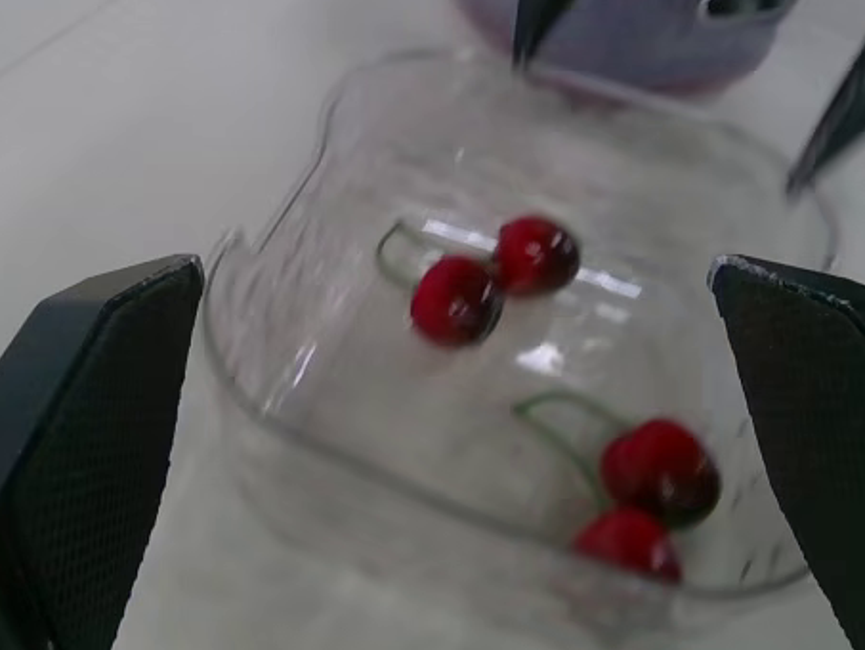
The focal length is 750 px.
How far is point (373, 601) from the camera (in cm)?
19.2
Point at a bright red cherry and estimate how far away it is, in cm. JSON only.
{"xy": [657, 471], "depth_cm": 20.6}
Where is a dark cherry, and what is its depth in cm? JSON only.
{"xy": [627, 538], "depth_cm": 18.8}
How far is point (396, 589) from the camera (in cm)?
19.5
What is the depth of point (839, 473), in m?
0.07
